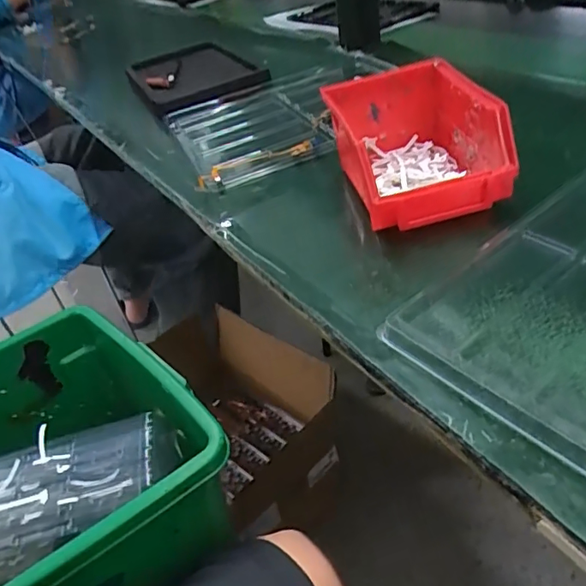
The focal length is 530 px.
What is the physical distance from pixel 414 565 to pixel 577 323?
29.84 inches

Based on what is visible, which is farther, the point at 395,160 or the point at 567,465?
the point at 395,160

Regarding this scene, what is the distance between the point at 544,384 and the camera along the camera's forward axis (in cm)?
26.6

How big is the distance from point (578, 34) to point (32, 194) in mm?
1269

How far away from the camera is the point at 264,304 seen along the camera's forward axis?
1.13 m

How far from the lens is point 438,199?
0.37 metres

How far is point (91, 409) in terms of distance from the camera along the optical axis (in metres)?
0.68

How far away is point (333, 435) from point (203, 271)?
0.43 meters

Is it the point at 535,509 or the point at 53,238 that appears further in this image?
the point at 53,238

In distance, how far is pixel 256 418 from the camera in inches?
39.10

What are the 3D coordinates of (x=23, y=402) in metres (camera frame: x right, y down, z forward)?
(-0.326, 0.132, 0.637)

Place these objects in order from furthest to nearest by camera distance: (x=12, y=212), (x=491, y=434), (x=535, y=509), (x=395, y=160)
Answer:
(x=12, y=212) > (x=395, y=160) > (x=491, y=434) > (x=535, y=509)

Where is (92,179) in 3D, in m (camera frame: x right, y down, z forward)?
(-0.389, -0.221, 1.024)

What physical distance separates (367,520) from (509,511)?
0.919ft

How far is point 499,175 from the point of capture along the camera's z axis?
370 millimetres

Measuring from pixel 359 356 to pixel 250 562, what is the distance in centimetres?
24.3

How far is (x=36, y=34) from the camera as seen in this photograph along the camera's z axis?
2.08 metres

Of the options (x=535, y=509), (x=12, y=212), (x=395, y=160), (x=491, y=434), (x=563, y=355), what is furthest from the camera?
(x=12, y=212)

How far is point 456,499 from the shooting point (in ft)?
3.33

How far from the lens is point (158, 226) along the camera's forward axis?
1.03 metres

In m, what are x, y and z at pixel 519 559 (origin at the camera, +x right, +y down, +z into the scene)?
(0.394, 0.462, 0.914)

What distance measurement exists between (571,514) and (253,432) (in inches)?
31.06
